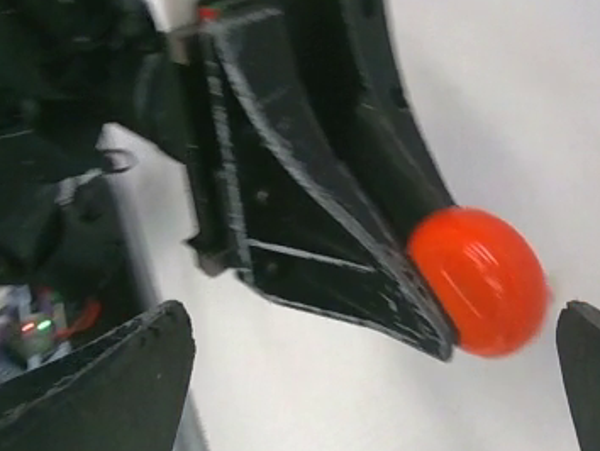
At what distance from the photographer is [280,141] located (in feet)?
0.655

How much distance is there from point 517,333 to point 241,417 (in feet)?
0.919

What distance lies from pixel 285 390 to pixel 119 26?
0.251 meters

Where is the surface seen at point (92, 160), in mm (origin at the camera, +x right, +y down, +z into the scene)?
(-97, -31, 324)

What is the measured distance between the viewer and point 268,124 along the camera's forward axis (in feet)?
0.650

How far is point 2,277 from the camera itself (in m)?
0.483

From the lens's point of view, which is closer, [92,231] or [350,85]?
[350,85]

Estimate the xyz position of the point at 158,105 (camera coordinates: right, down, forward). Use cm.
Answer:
(-5.2, -4.5, 25.7)

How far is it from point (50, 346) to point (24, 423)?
0.513m

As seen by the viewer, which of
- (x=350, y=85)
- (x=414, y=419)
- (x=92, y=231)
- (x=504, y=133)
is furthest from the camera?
(x=92, y=231)

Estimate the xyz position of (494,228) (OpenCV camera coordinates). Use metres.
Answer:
(0.059, 0.001, 0.194)

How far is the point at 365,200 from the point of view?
20.8cm

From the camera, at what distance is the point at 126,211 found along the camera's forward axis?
0.591 m

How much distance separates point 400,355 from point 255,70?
0.248 m

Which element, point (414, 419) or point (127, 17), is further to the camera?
point (414, 419)

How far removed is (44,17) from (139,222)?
337 mm

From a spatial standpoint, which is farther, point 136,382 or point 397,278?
point 397,278

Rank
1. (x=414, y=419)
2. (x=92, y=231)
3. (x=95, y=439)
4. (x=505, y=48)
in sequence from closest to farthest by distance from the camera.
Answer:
(x=95, y=439) → (x=414, y=419) → (x=505, y=48) → (x=92, y=231)

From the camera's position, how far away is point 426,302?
7.92 inches

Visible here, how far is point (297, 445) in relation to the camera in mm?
404

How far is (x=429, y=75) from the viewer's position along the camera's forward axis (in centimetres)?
49.3

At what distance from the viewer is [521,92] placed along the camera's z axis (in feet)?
1.457

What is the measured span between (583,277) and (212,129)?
243mm
